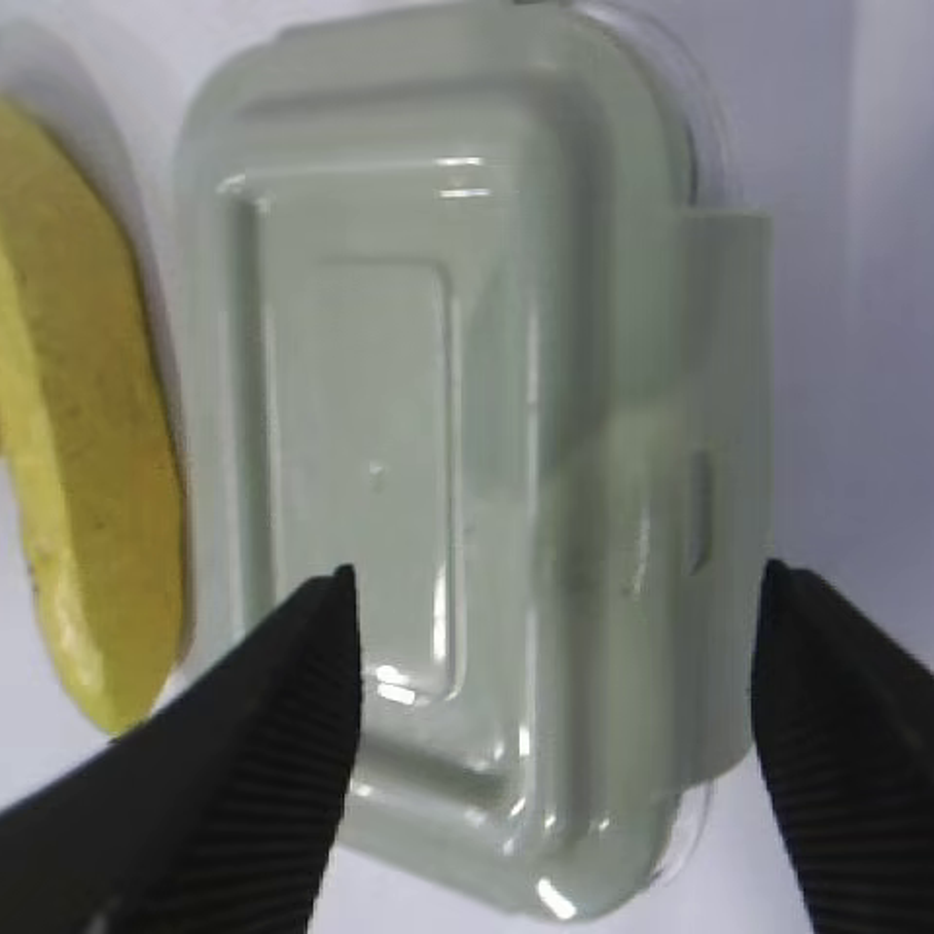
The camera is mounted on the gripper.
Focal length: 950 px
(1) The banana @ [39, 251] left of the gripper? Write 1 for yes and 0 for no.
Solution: 1
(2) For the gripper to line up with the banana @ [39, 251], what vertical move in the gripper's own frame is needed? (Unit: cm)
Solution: up 1.5 cm
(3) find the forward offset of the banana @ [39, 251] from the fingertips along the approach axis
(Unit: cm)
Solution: 14.1 cm
